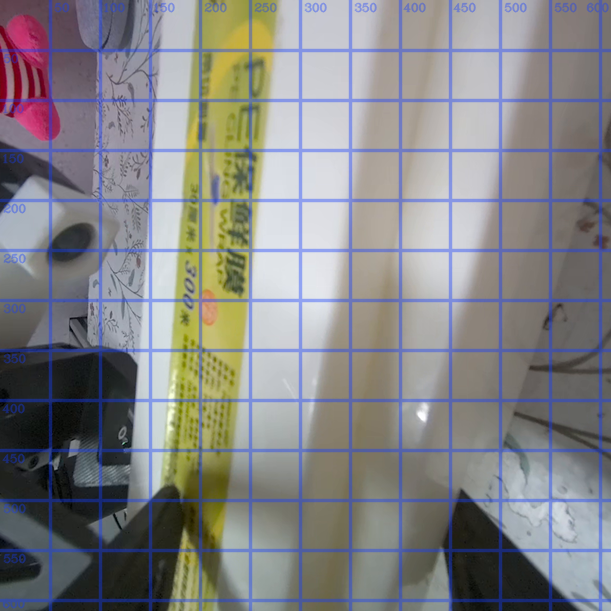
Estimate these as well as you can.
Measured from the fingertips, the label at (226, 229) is 0.072 meters away.
